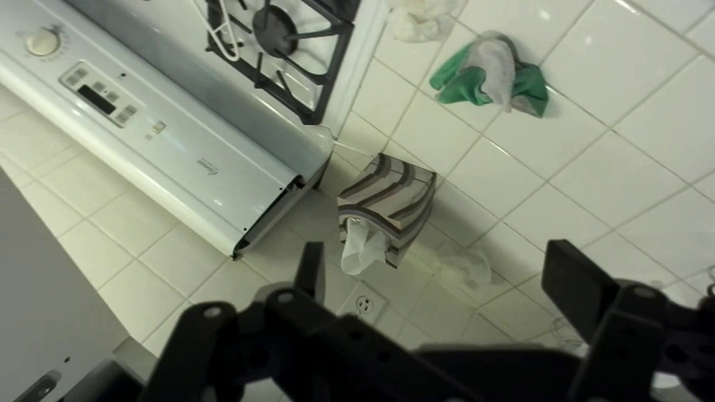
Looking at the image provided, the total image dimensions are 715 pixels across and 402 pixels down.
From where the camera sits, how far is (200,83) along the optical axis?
29.61 inches

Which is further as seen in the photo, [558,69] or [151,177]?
[151,177]

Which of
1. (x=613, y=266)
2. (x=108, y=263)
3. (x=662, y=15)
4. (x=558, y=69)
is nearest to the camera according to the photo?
(x=662, y=15)

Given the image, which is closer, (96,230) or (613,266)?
(613,266)

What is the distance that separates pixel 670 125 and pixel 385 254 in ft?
1.22

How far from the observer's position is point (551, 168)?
53.1 centimetres

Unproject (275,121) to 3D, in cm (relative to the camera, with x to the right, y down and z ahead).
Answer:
(-15.5, -15.1, 74.8)

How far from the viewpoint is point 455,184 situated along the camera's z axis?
644 millimetres

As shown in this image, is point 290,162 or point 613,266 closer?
point 613,266

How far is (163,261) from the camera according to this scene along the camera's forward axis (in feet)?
2.25

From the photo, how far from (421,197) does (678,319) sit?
19.23 inches

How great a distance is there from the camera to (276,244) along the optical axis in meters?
0.75

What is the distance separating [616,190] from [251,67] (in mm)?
584

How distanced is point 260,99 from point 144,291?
0.38 meters

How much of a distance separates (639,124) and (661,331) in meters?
0.43

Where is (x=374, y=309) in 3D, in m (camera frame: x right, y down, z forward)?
(0.025, 0.192, 0.750)

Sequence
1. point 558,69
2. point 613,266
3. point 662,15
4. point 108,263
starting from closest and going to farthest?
point 662,15, point 558,69, point 613,266, point 108,263

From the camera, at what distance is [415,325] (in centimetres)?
76.2

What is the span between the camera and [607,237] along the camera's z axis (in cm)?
55.0

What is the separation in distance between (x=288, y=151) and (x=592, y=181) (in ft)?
1.54

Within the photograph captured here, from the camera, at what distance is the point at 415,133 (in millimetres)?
624

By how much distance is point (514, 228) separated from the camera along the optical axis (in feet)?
2.09

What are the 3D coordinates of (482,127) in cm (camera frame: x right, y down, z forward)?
(16.4, -10.3, 54.9)
